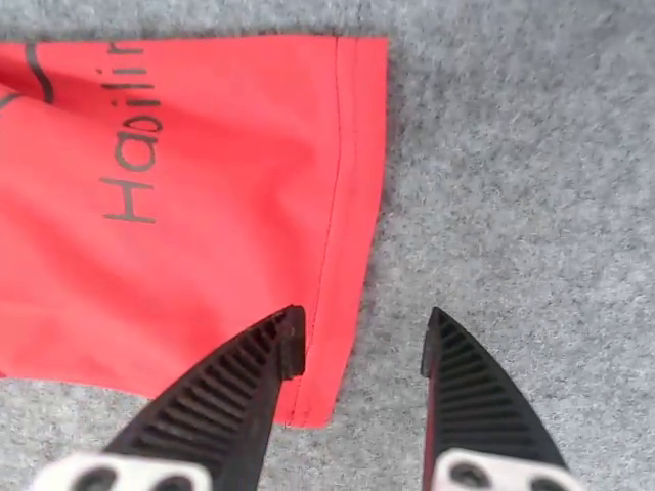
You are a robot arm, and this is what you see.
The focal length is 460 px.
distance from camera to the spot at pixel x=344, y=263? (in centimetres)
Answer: Approx. 18.7 centimetres.
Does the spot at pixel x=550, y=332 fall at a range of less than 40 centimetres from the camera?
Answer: Yes.
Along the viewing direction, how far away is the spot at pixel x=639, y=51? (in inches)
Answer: Approx. 6.2 inches.
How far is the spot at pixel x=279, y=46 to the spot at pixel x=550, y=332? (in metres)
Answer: Approx. 0.161 metres.
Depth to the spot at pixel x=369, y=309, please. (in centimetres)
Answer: Approx. 19.7 centimetres.
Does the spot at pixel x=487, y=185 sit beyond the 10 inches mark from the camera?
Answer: No.
